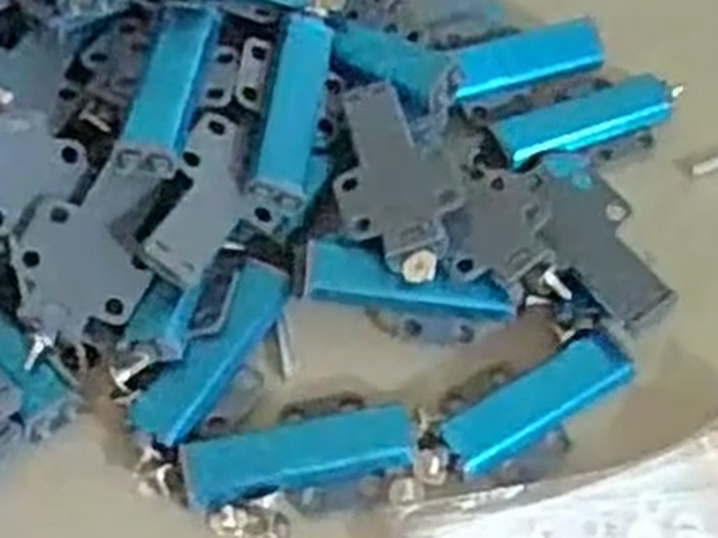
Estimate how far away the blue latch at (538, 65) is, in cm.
50.9
